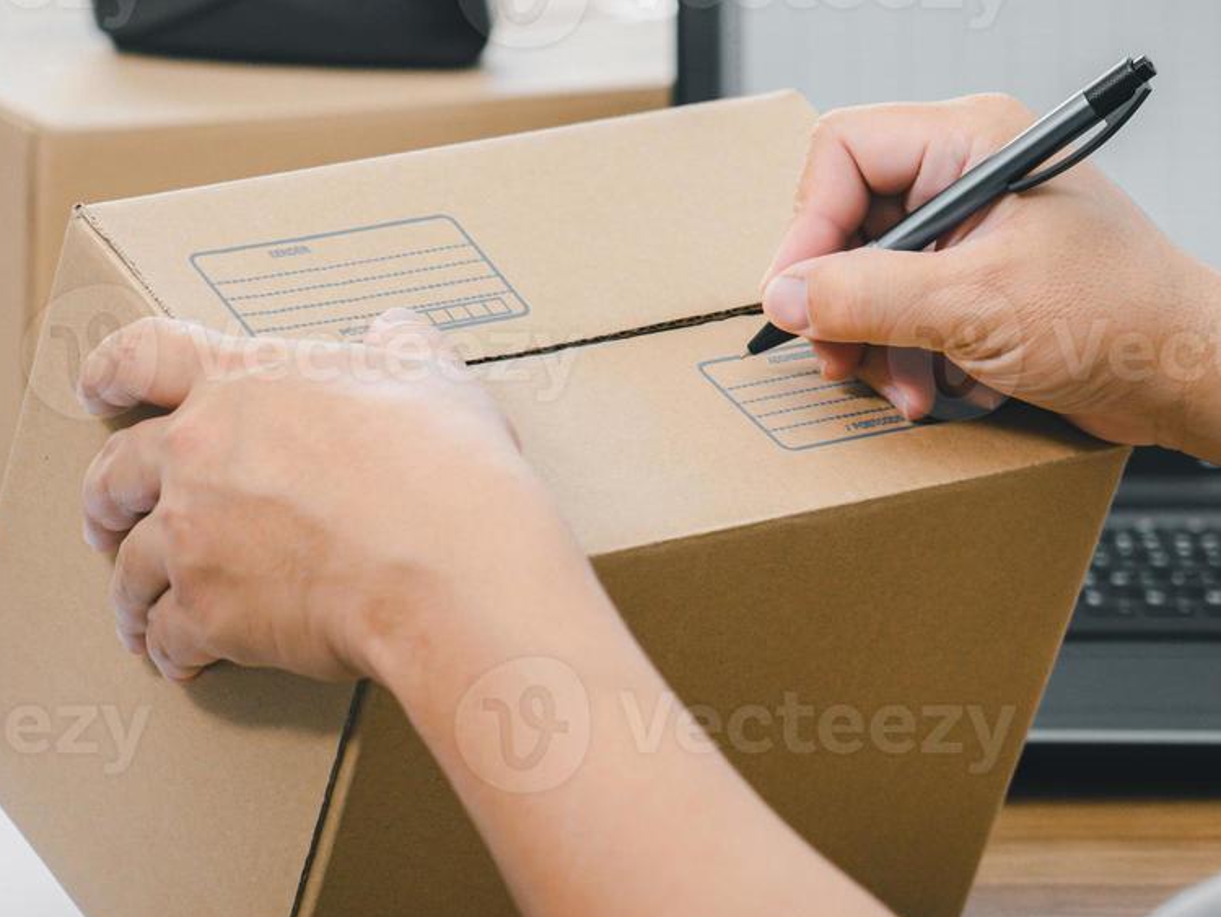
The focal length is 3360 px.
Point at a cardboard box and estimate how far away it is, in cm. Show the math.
Pixel: (676, 525)
Opposite edges: (25, 823), (1050, 421)
Span in the image = √((1050 - 25)² + (823 - 421)²) = 1101 px
True span ≈ 26.8 cm
Distance = focal length × true span / span in the image = 3360 × 26.8 / 1101 = 81.8 cm
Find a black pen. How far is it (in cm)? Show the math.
Pixel: (1018, 166)
Opposite edges: (751, 349), (1158, 70)
Span in the image = √((1158 - 751)² + (349 - 70)²) = 493 px
True span ≈ 12.6 cm
Distance = focal length × true span / span in the image = 3360 × 12.6 / 493 = 85.9 cm
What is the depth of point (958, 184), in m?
0.866
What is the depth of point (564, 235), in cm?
85.2
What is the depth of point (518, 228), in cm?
84.9
